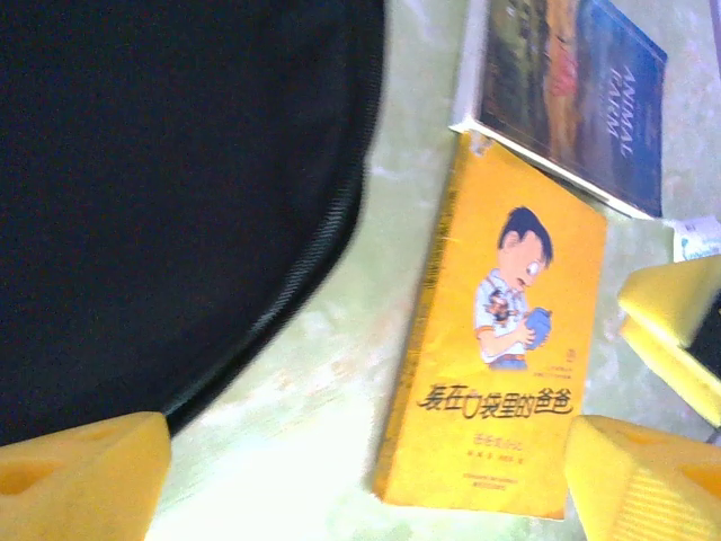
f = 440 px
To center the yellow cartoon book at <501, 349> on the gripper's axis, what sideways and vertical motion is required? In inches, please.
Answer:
right: 3.2 inches, then down: 3.9 inches
